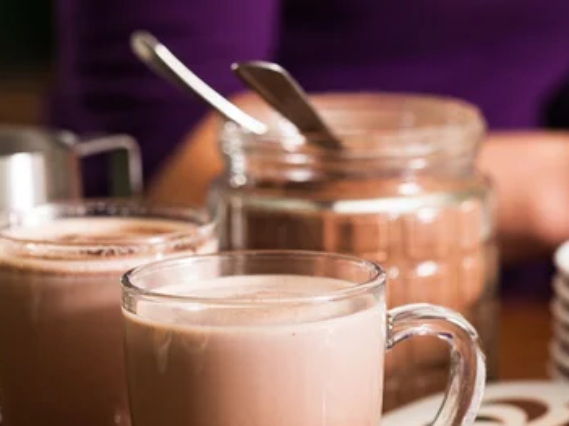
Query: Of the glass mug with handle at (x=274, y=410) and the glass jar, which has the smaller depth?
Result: glass mug with handle
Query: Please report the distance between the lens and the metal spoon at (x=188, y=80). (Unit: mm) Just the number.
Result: 843
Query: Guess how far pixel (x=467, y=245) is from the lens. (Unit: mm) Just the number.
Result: 912
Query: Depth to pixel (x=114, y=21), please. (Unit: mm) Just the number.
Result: 1104
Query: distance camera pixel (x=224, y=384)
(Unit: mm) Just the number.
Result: 713
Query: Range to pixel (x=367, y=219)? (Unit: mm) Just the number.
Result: 879
